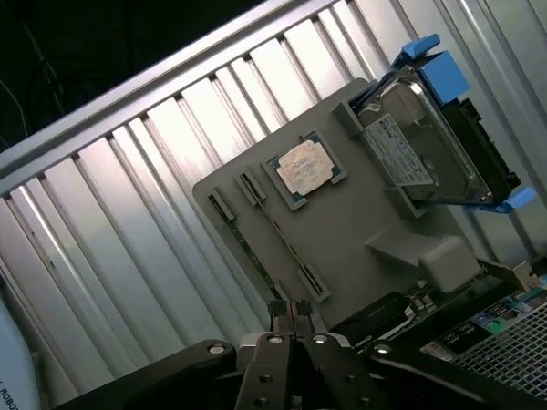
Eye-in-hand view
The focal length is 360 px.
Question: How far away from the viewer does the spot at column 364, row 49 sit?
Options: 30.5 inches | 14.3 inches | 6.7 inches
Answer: 14.3 inches

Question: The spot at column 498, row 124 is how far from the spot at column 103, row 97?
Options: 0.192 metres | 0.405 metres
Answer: 0.405 metres

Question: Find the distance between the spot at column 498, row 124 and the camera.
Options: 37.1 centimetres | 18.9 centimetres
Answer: 37.1 centimetres

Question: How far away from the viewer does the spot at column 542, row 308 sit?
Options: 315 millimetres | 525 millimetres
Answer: 315 millimetres

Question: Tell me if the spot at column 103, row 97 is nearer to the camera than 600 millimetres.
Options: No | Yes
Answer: Yes

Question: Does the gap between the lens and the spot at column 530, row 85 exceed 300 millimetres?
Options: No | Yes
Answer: Yes

